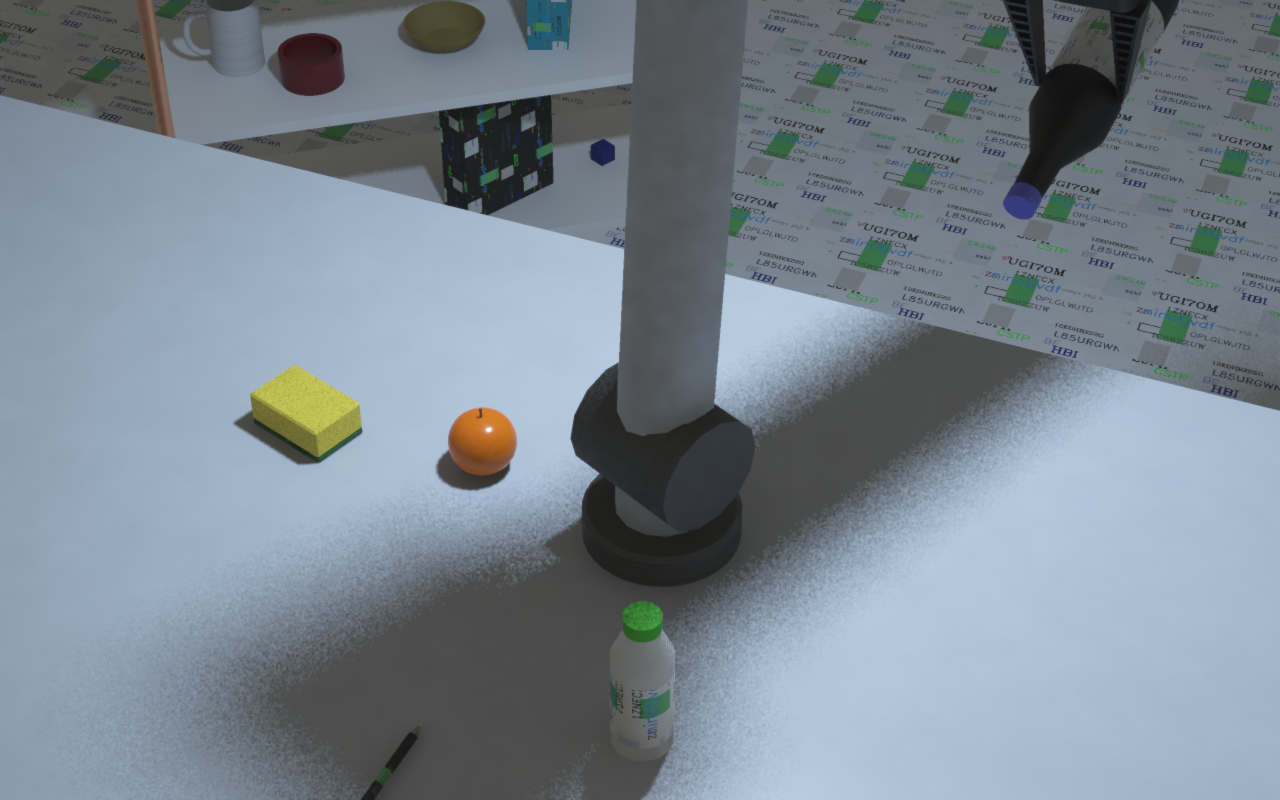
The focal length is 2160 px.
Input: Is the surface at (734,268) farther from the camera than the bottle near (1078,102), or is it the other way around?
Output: The surface at (734,268)
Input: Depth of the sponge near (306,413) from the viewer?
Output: 1.9 metres
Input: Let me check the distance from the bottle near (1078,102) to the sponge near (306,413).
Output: 0.8 metres
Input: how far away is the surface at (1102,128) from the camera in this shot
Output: 2.0 metres
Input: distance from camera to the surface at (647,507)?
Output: 1.8 metres
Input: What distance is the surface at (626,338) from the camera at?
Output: 1.7 metres
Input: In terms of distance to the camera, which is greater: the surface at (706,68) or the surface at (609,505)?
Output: The surface at (609,505)
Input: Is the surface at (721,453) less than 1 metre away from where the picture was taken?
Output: No
